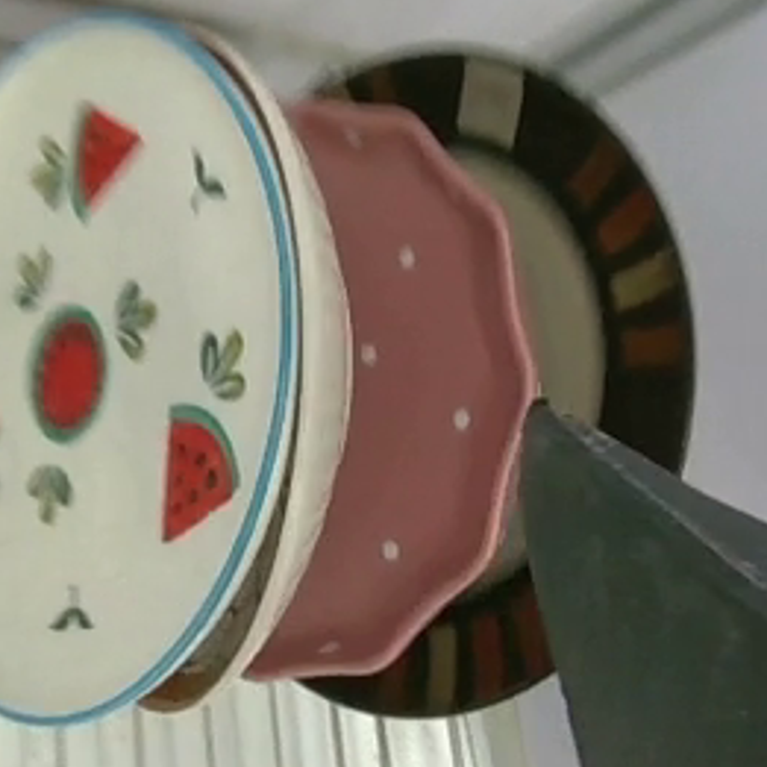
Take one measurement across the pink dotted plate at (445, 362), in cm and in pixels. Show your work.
Actual span ≈ 16.7 cm
Edges: (379, 669), (422, 124)
Span in the image = √((422 - 379)² + (669 - 124)²) = 547 px
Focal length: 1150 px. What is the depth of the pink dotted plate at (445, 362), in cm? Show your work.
Depth = focal length · actual span / span in the image = 1150 · 16.7 / 547 = 35.1 cm
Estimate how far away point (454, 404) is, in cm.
34.9
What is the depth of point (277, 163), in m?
0.285
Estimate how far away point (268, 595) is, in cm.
27.7
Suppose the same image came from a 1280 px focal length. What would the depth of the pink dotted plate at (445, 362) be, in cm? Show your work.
Depth = focal length · actual span / span in the image = 1280 · 16.7 / 547 = 39.1 cm
